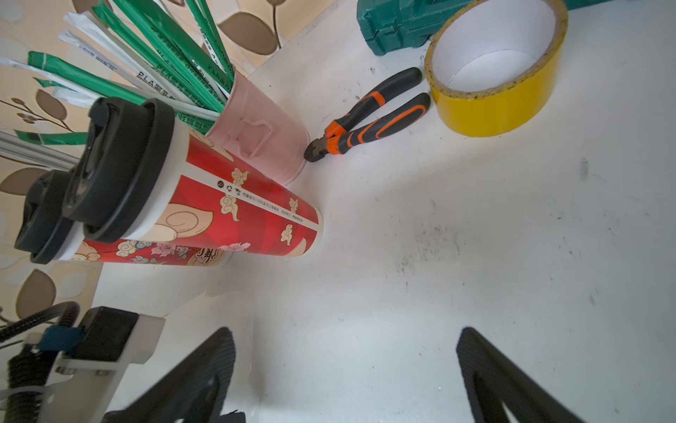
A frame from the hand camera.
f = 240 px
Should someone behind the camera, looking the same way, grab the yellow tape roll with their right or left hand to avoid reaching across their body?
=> Right
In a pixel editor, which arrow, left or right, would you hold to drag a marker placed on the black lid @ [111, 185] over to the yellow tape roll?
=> Right
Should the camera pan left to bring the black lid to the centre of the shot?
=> Yes
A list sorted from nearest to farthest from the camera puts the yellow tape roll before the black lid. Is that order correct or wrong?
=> Wrong
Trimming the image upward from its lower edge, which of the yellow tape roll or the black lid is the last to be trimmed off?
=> The yellow tape roll
